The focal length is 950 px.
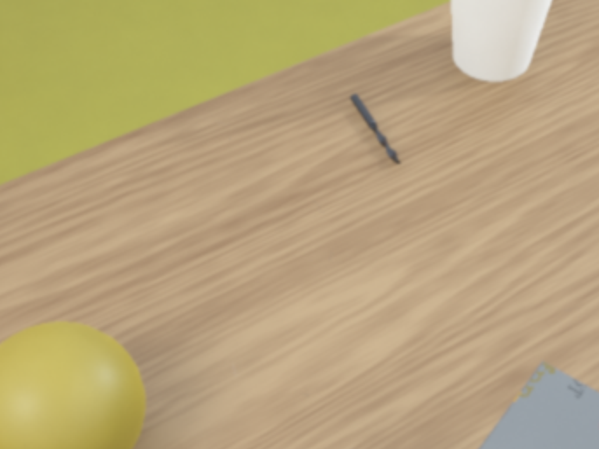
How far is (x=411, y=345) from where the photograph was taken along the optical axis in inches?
17.06

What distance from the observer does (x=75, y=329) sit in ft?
1.22

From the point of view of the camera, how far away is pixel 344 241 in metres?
0.48

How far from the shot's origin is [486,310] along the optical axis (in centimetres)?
44.6
